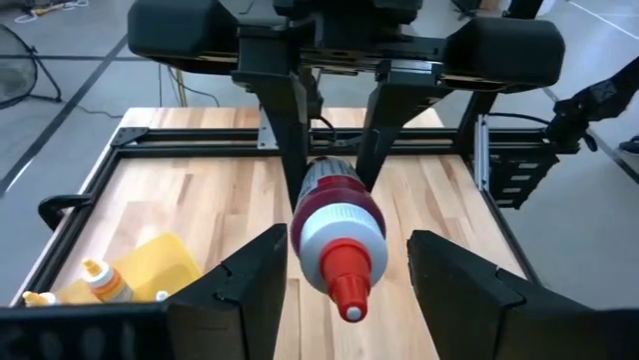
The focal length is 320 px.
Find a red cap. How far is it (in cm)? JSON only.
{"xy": [344, 259], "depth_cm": 8.7}
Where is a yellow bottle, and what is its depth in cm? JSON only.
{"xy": [110, 288], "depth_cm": 39.4}
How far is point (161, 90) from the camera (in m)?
2.391
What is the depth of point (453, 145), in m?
0.712
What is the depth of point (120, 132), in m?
0.684
